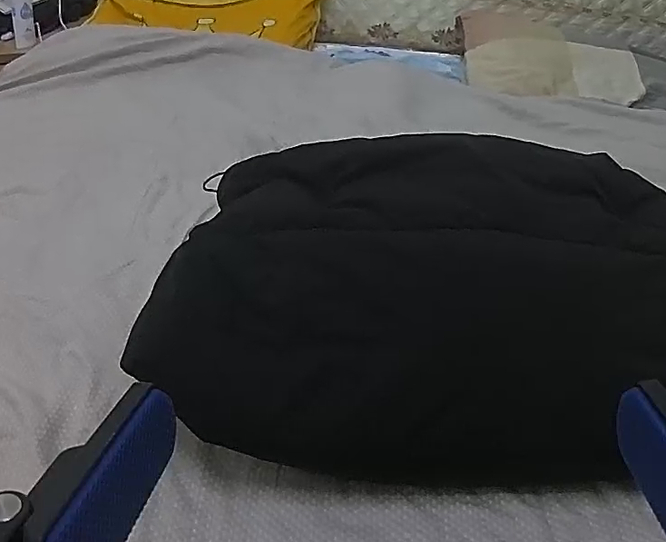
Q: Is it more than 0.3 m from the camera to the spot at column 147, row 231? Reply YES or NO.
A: YES
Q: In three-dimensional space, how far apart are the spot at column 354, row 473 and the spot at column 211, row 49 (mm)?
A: 935
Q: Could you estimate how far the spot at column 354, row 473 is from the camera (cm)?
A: 37.2
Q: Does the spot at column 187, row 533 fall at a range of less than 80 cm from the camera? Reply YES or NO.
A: YES
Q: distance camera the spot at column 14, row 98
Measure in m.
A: 0.950
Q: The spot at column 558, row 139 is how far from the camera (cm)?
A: 87.0
